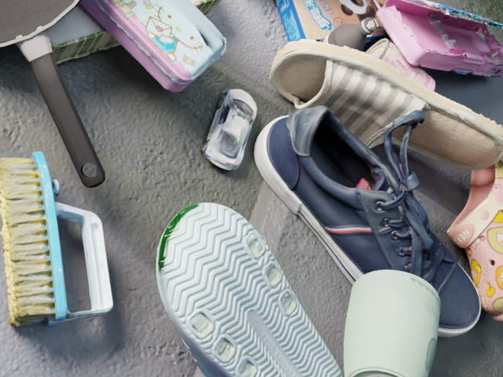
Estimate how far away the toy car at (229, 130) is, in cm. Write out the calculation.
Edges: (244, 90), (217, 167)
Real span across the line of sight ≈ 7.9 cm
Apparent span = √((244 − 217)² + (167 − 90)²) = 82 px
Focal length ≈ 730 px
Depth = focal length × real span ÷ apparent span = 730 × 7.9 ÷ 82 = 70.3 cm
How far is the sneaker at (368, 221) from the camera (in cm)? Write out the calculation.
Edges: (396, 118), (462, 334)
Real span across the line of sight ≈ 22.0 cm
Apparent span = √((462 − 396)² + (334 − 118)²) = 226 px
Depth = focal length × real span ÷ apparent span = 730 × 22.0 ÷ 226 = 71.1 cm
